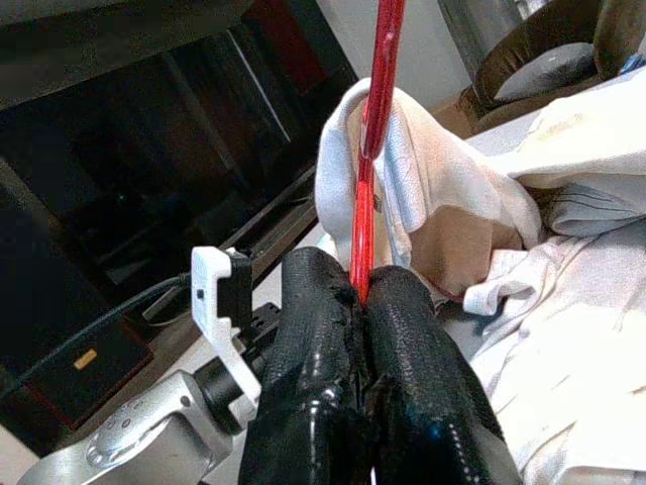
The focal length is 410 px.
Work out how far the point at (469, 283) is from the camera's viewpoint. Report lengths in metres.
0.288

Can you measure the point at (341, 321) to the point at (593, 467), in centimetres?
17.2

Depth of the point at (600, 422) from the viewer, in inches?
7.2

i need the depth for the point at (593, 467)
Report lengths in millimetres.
171

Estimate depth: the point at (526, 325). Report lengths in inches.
9.7

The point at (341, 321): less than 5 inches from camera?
Yes.

